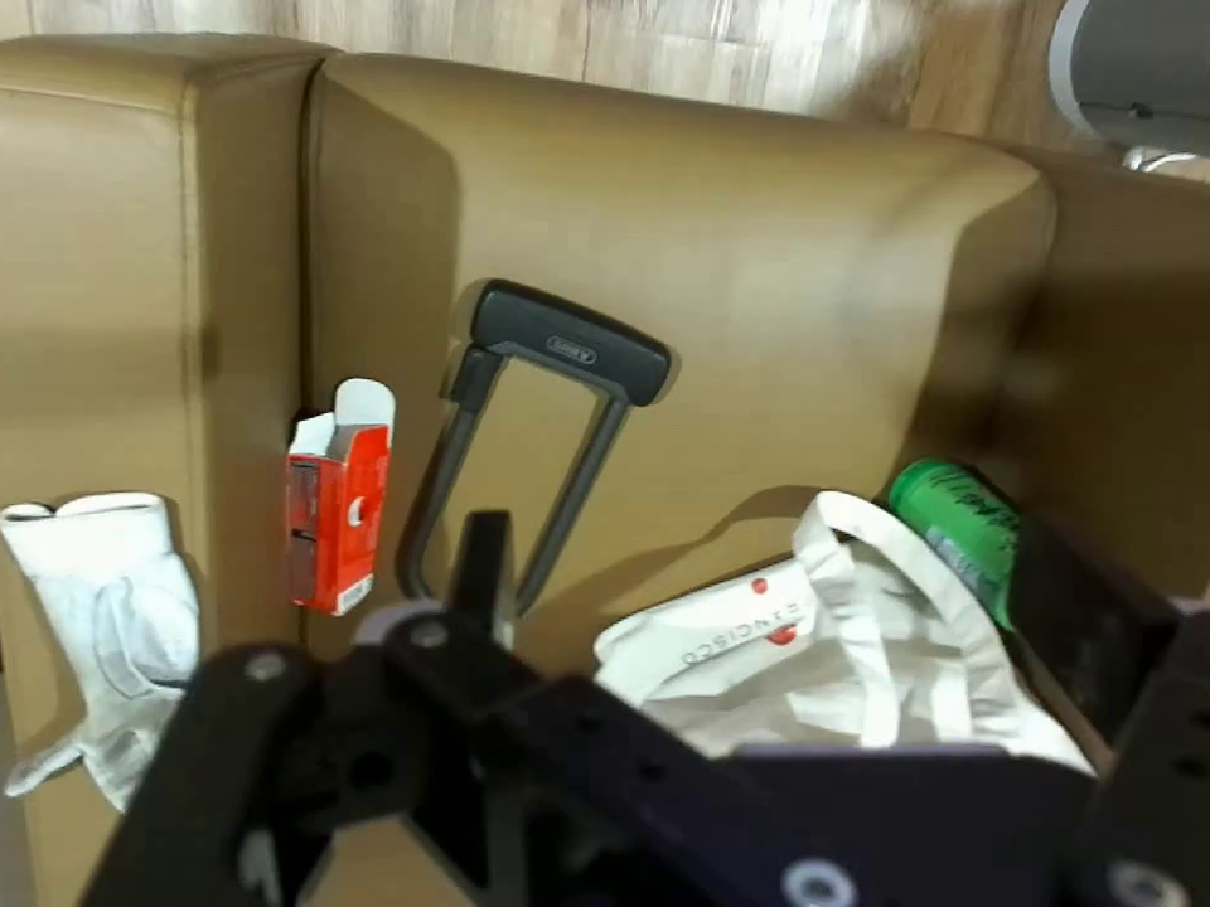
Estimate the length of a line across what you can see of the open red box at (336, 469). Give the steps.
Physical size ~ 18.0 cm
Edge pixels: (319, 613), (348, 380)
Size in the image = sqrt((348 - 319)**2 + (613 - 380)**2) = 235 px
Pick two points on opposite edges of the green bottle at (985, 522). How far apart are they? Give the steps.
Physical size ~ 6.5 cm
Edge pixels: (945, 561), (1008, 502)
Size in the image = sqrt((1008 - 945)**2 + (561 - 502)**2) = 86 px
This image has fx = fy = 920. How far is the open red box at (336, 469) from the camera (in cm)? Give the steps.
Distance from the camera = focal length * physical size / size in the image = 920 * 18.0 / 235 = 70.5 cm
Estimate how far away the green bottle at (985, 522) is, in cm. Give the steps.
Distance from the camera = focal length * physical size / size in the image = 920 * 6.5 / 86 = 69.5 cm
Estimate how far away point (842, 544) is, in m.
0.76
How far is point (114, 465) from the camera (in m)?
0.42
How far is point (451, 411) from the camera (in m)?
0.67
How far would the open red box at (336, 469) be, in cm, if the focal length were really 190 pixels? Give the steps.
Distance from the camera = focal length * physical size / size in the image = 190 * 18.0 / 235 = 14.6 cm
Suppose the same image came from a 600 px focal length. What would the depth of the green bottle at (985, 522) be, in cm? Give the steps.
Distance from the camera = focal length * physical size / size in the image = 600 * 6.5 / 86 = 45.3 cm
